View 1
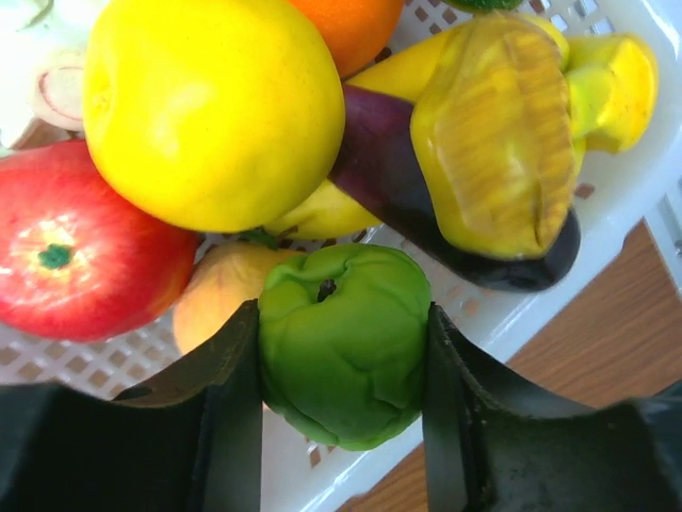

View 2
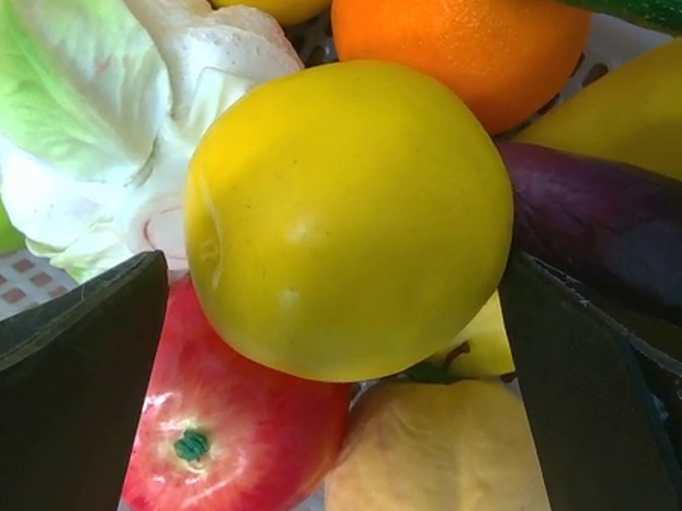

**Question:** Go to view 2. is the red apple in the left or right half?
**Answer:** left

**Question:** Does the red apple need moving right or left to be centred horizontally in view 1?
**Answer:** right

